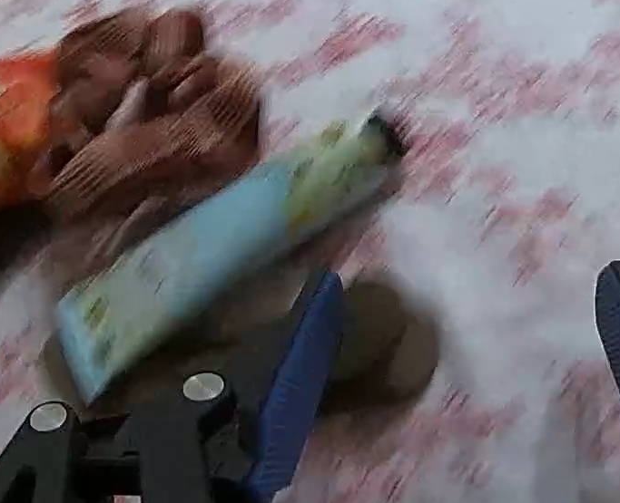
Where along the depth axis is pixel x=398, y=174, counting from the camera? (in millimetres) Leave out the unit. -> 186
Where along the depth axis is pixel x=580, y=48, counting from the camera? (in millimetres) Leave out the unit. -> 194
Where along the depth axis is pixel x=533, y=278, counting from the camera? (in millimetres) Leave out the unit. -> 152
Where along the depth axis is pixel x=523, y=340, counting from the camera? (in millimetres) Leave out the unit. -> 143
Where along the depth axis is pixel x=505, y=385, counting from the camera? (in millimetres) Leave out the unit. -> 139
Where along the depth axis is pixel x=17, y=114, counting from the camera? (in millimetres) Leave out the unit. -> 190
